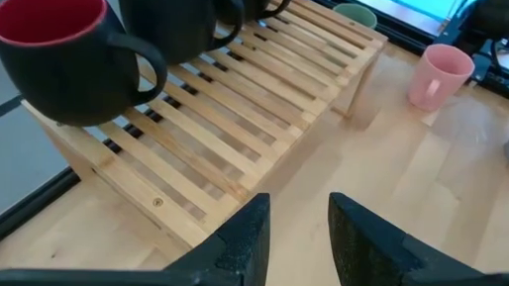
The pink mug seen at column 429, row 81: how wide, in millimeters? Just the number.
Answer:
80
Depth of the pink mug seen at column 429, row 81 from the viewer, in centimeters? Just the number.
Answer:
57.1
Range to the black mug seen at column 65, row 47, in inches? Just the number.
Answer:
9.4
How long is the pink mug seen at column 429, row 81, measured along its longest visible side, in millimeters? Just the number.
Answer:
125
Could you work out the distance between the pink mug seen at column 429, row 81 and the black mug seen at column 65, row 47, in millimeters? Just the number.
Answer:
554
